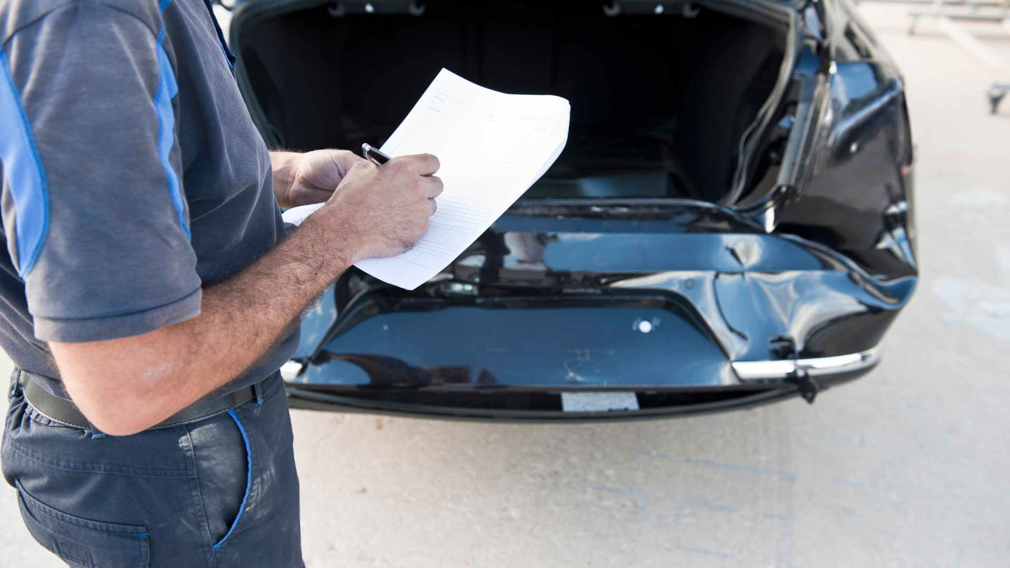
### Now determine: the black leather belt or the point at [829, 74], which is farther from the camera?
The more distant is the point at [829, 74].

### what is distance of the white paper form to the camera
109.8 centimetres, roughly.

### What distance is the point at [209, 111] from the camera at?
Roughly 87.8 centimetres.

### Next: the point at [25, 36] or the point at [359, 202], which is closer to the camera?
The point at [25, 36] is closer to the camera.

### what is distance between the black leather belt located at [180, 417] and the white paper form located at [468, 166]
roughly 39.4 centimetres

